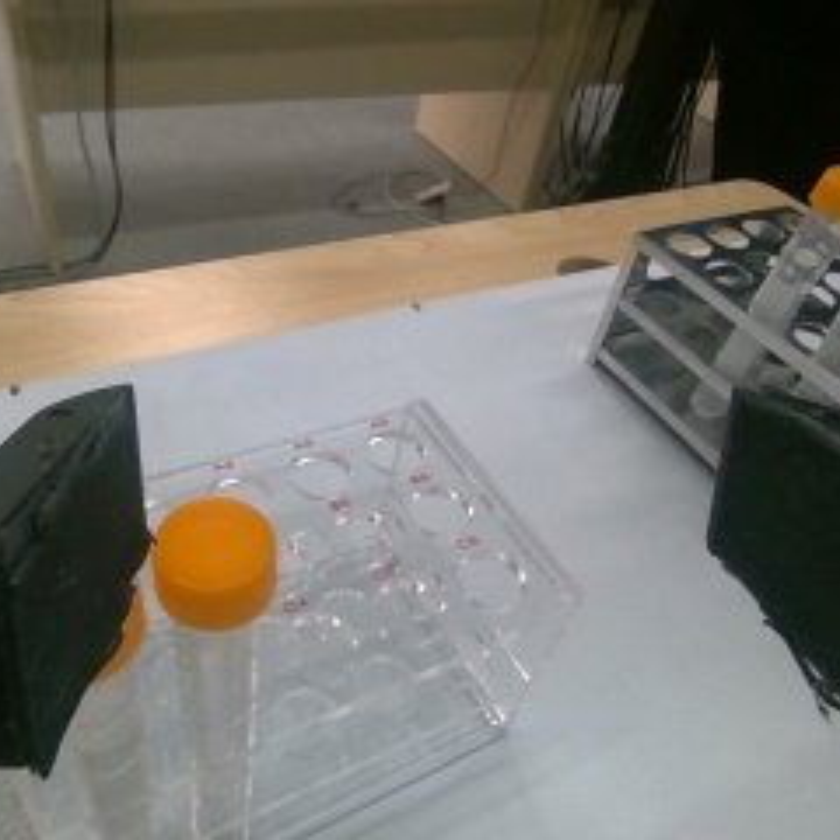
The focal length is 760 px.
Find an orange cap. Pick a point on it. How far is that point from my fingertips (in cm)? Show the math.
Where the fingertips would meet: pixel (417, 433), depth ≈ 11.2 cm
Orange cap: pixel (218, 544), depth ≈ 12.6 cm
Forward = object depth - fingertip depth = 12.6 - 11.2 = 1.4 cm
Right of the fingertips ≈ -3.2 cm
Down from the fingertips ≈ 1.9 cm
Distance = √(forward² + right² + down²) = √(1.4² + (-3.2)² + 1.9²) = 4.0 cm
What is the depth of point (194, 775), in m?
0.157
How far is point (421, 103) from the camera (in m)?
2.243
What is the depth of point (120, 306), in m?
0.407
